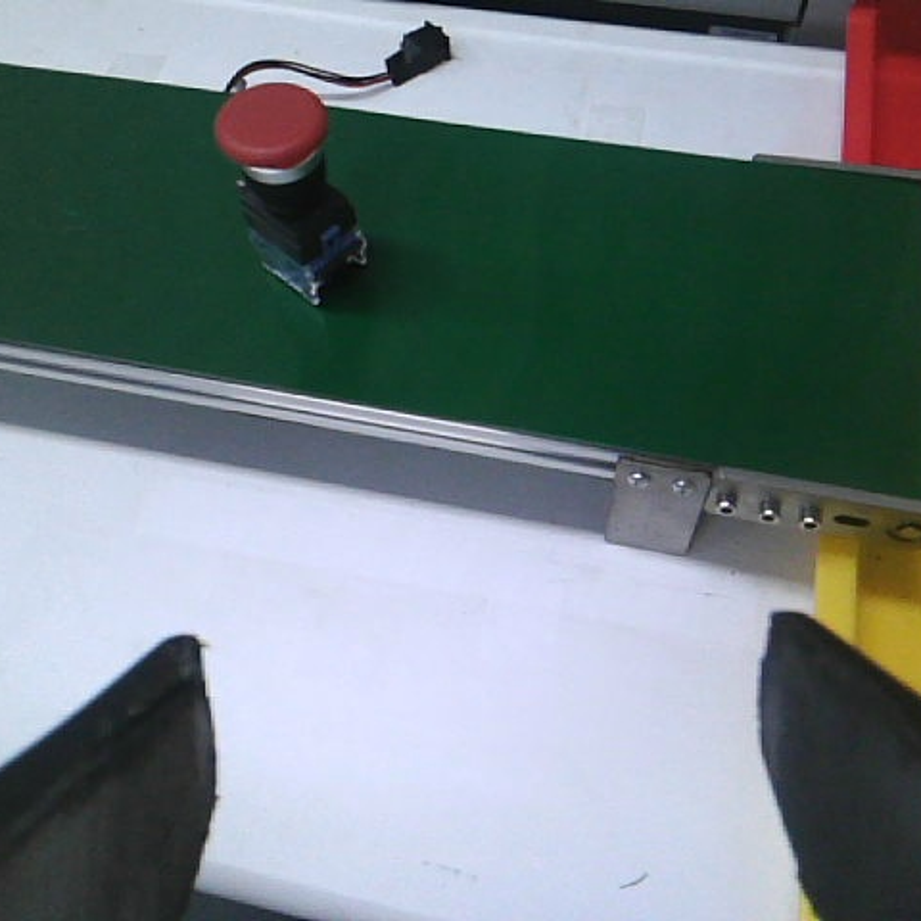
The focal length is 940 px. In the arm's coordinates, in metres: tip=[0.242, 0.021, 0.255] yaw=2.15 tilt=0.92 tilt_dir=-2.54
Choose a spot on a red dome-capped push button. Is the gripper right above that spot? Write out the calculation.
Red dome-capped push button: pixel (271, 125)
Spot straight below the gripper: (524, 914)
Gap right in the image ≈ -0.073 m
Gap up in the image ≈ 0.219 m
Image right, in the arm's axes = (cos(yaw), sin(yaw)) = (cos(2.15), sin(2.15)) = (-0.547, 0.837)
Image up, in the arm's axes = (-sin(yaw), cos(yaw)) = (-0.837, -0.547)
Move = gap right * image right + gap up * image up = -0.073 * (-0.547, 0.837) + 0.219 * (-0.837, -0.547) = (-0.143, -0.181) m
Goal = tip + move = (0.242, 0.021) + (-0.143, -0.181) = (0.099, -0.160) m
Distance to move = sqrt((-0.143)^2 + (-0.181)^2) = 0.231 m
Lined up (within 0.02 m)? 0.231 >= 0.02, so no
